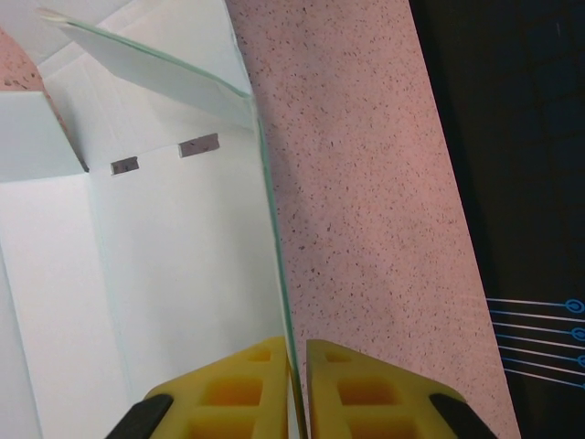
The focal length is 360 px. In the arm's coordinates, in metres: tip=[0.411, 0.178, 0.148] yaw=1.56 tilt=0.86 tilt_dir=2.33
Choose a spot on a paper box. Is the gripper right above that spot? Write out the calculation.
Paper box: pixel (141, 273)
Where the gripper would land: (161, 312)
Gap right in the picture ≈ -0.007 m
Gap up in the picture ≈ 0.018 m
Picture right, in the arm's axes = (cos(yaw), sin(yaw)) = (cos(1.56), sin(1.56)) = (0.011, 1.000)
Picture up, in the arm's axes = (-sin(yaw), cos(yaw)) = (-1.000, 0.011)
Move = gap right × picture right + gap up × picture up = -0.007 × (0.011, 1.000) + 0.018 × (-1.000, 0.011) = (-0.018, -0.007) m
Target = tip + move = (0.411, 0.178) + (-0.018, -0.007) = (0.393, 0.171) m
Distance to move = √((-0.018)² + (-0.007)²) = 0.019 m
Lined up (within 0.02 m)? 0.019 < 0.02, so yes
